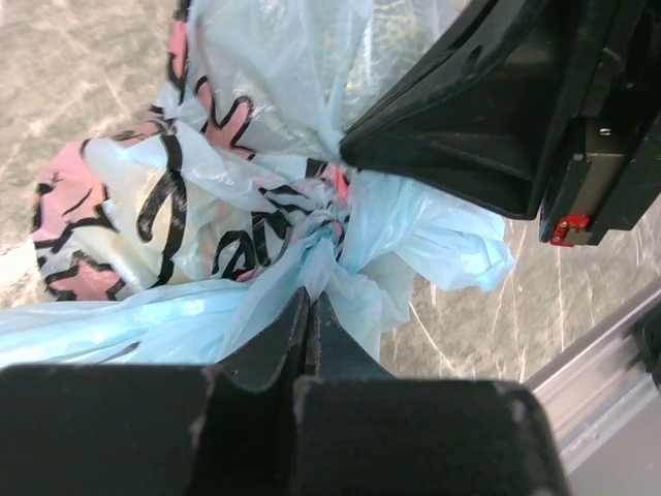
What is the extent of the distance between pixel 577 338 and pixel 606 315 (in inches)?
1.58

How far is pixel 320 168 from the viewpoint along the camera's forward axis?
16.8 centimetres

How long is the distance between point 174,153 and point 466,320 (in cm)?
25.7

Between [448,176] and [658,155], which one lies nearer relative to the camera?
[658,155]

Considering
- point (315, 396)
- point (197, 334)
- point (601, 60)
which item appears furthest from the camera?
point (197, 334)

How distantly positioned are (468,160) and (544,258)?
0.793 feet

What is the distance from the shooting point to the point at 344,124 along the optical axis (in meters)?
0.167

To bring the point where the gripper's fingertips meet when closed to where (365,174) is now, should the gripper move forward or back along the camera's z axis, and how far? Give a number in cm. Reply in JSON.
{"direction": "forward", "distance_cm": 2.2}

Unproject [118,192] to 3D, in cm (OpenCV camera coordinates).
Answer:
(-7.8, -2.1, 14.8)

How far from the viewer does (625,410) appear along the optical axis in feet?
1.236

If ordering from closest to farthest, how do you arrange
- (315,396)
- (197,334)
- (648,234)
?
(315,396)
(197,334)
(648,234)

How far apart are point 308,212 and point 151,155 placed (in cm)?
6.1

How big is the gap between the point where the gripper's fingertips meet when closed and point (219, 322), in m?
0.038

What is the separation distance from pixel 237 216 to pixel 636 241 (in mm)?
396

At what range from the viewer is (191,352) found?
0.502 feet

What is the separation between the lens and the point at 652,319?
1.231 ft

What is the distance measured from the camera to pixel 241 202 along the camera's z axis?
0.152 meters

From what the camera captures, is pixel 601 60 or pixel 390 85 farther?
pixel 390 85

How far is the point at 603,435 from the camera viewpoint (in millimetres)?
367

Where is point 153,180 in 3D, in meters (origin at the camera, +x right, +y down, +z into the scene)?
(-0.063, -0.025, 0.143)

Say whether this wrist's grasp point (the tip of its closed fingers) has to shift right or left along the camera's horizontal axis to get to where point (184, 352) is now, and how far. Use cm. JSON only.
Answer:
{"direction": "left", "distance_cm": 4.9}

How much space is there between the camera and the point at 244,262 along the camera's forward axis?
0.540 feet

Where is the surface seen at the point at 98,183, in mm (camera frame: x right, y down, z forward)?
(-86, -25, 150)

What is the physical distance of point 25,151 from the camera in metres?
0.222

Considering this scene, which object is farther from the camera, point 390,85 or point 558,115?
point 390,85

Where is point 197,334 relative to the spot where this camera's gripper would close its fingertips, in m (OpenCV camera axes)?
(-0.044, 0.014, 0.005)

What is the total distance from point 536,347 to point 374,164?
266 millimetres
